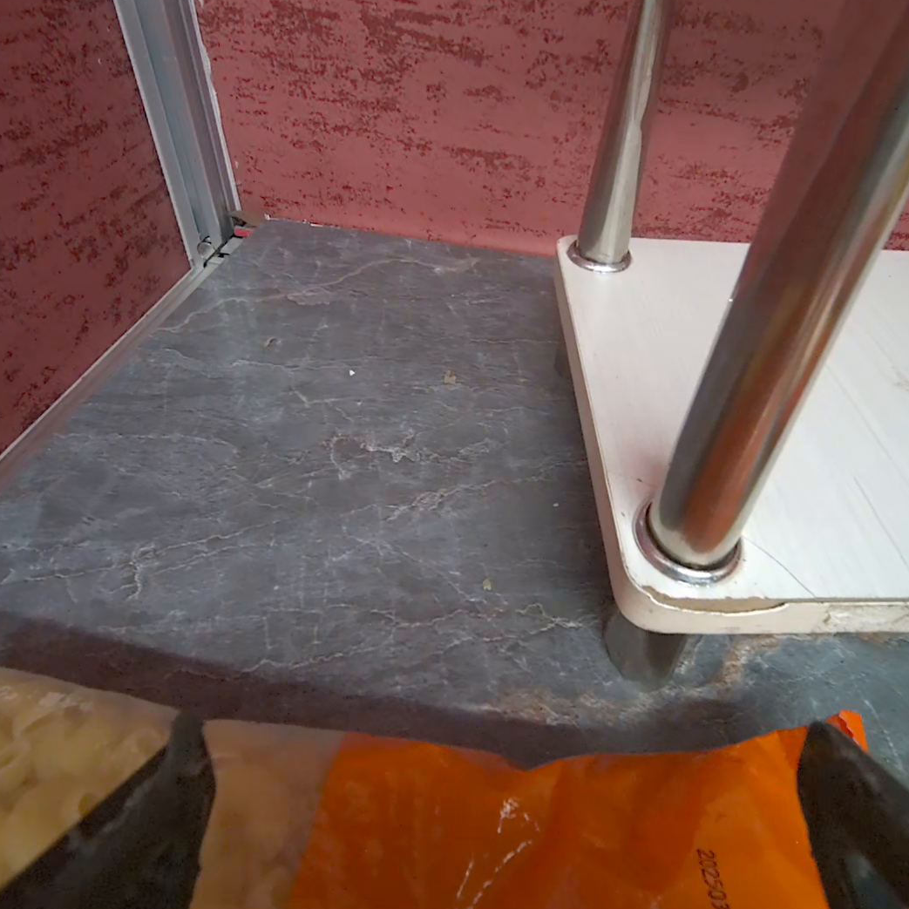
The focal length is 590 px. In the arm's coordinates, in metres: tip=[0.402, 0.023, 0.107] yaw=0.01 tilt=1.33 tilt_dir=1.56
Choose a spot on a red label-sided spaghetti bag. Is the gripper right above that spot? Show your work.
Red label-sided spaghetti bag: pixel (368, 843)
Going straight down, the gripper lands at: (481, 868)
Offset right in the image ≈ -0.025 m
Offset up in the image ≈ 0.004 m
Image right, in the arm's axes = (cos(yaw), sin(yaw)) = (cos(0.01), sin(0.01)) = (1.000, 0.010)
Image up, in the arm's axes = (-sin(yaw), cos(yaw)) = (-0.010, 1.000)
Move = offset right × image right + offset up × image up = -0.025 × (1.000, 0.010) + 0.004 × (-0.010, 1.000) = (-0.025, 0.004) m
Goal = tip + move = (0.402, 0.023) + (-0.025, 0.004) = (0.377, 0.027) m
Distance to move = √((-0.025)² + 0.004²) = 0.025 m
Lined up (within 0.02 m)? 0.025 ≥ 0.02, so no
